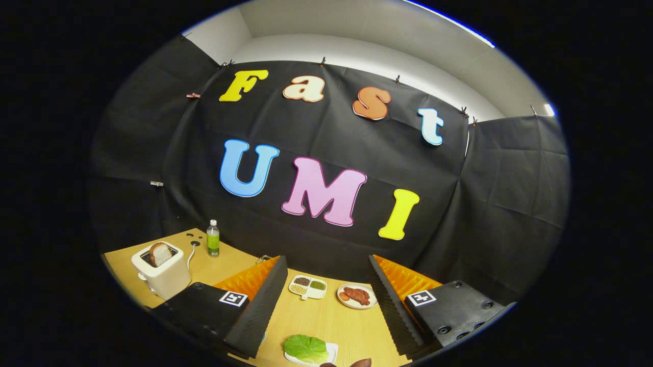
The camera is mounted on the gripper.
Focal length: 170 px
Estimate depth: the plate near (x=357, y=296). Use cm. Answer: That's 56.4 cm.
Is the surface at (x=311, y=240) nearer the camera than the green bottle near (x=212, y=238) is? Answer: no
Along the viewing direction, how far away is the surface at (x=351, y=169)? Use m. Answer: Estimated at 0.767 m.
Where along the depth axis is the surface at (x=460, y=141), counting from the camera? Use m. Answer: The surface at (x=460, y=141) sits about 0.794 m away.
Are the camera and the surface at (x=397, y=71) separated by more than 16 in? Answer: yes
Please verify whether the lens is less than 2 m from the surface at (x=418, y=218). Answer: yes
